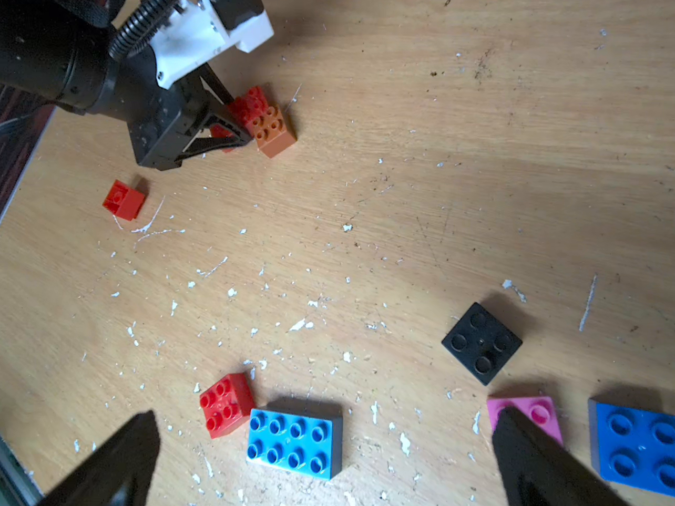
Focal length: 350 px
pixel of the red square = (226, 403)
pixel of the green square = Not in this picture
